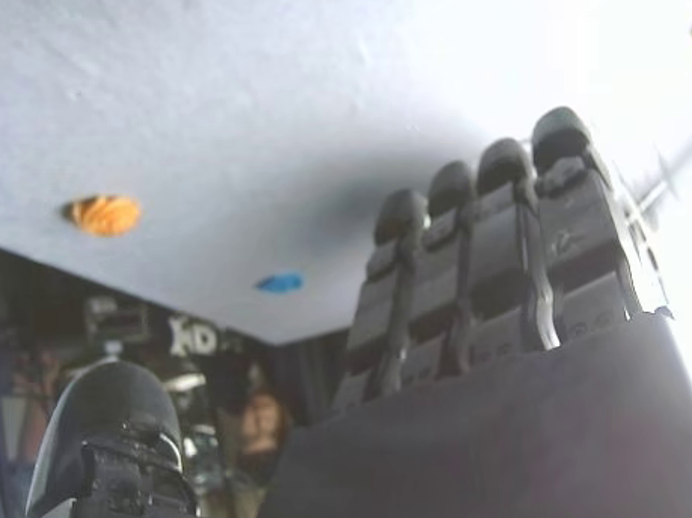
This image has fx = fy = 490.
Camera-to-spot at (94,77) range? Round it.
25 centimetres

Camera-to-spot at (232,222) range? Round it.
44 centimetres

Camera-to-spot at (21,184) range? Round it.
32 centimetres

